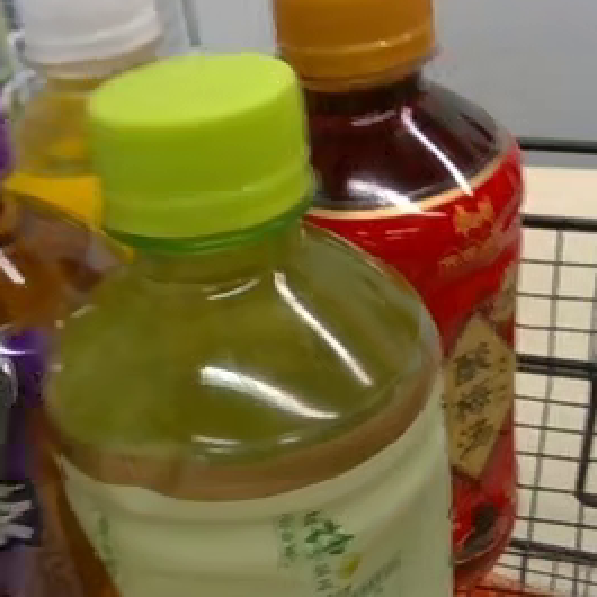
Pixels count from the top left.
Seen from the camera, of the lime cap at (199, 136) and the orange cap at (348, 5) the further one is the orange cap.
Seen from the camera, the yellow bottle at (88, 16) lies at a depth of 185 mm.
The width of the lime cap at (199, 136) is 30 mm.
